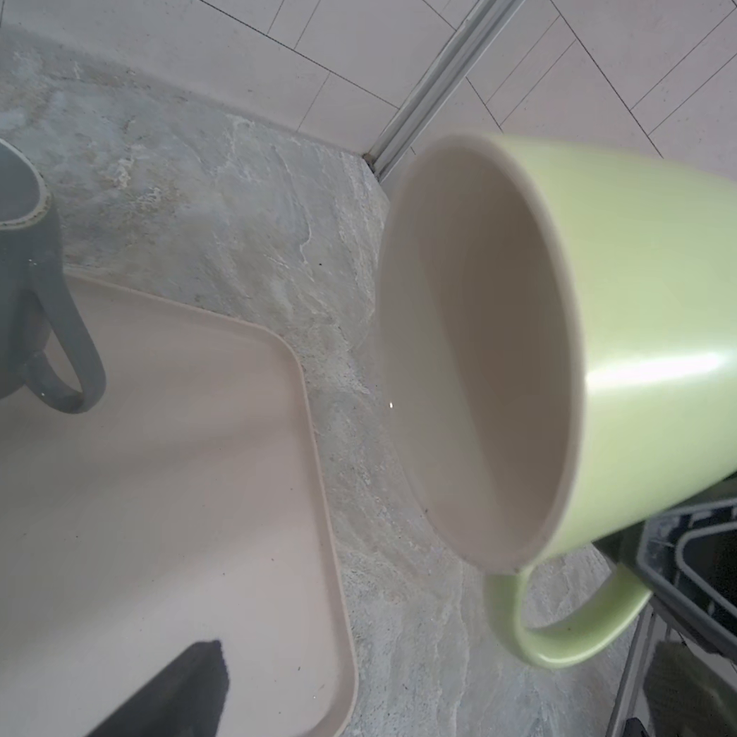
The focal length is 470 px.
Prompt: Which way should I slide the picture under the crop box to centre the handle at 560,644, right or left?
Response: Left

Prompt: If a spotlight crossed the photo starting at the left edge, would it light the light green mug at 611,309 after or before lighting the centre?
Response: After

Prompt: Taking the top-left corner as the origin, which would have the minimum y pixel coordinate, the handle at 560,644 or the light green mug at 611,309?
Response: The light green mug

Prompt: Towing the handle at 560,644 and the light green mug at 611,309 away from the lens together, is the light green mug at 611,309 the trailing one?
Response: Yes

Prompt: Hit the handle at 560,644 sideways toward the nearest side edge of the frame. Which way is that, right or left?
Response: Right

